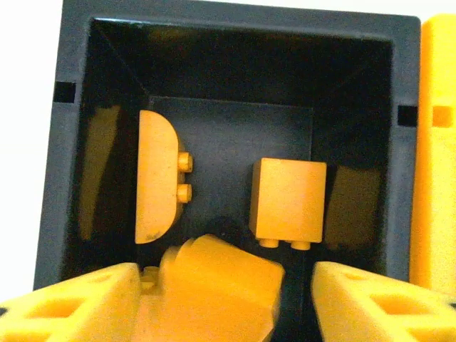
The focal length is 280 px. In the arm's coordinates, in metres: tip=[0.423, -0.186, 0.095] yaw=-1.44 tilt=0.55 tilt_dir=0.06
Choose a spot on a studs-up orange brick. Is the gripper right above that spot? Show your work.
Studs-up orange brick: at (287, 204)
Going straight down, the gripper lands at: (222, 256)
Offset right in the picture ≈ 0.031 m
Offset up in the picture ≈ 0.023 m
Picture right, in the arm's axes = (cos(yaw), sin(yaw)) = (cos(-1.44), sin(-1.44)) = (0.130, -0.991)
Picture up, in the arm's axes = (-sin(yaw), cos(yaw)) = (0.991, 0.130)
Move = offset right × picture right + offset up × picture up = 0.031 × (0.130, -0.991) + 0.023 × (0.991, 0.130) = (0.027, -0.028) m
New position = tip + move = (0.423, -0.186) + (0.027, -0.028) = (0.450, -0.214) m
Distance to move = √(0.027² + (-0.028)²) = 0.039 m
Lined up (within 0.02 m)? 0.039 ≥ 0.02, so no
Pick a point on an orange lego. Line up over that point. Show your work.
Orange lego: at (164, 162)
Going straight down, the gripper lands at: (222, 256)
Offset right in the picture ≈ -0.027 m
Offset up in the picture ≈ 0.044 m
Picture right, in the arm's axes = (cos(yaw), sin(yaw)) = (cos(-1.44), sin(-1.44)) = (0.130, -0.991)
Picture up, in the arm's axes = (-sin(yaw), cos(yaw)) = (0.991, 0.130)
Move = offset right × picture right + offset up × picture up = -0.027 × (0.130, -0.991) + 0.044 × (0.991, 0.130) = (0.040, 0.032) m
New position = tip + move = (0.423, -0.186) + (0.040, 0.032) = (0.463, -0.154) m
Distance to move = √(0.040² + 0.032²) = 0.051 m
Already lined up (within 0.02 m)? 0.051 ≥ 0.02, so no
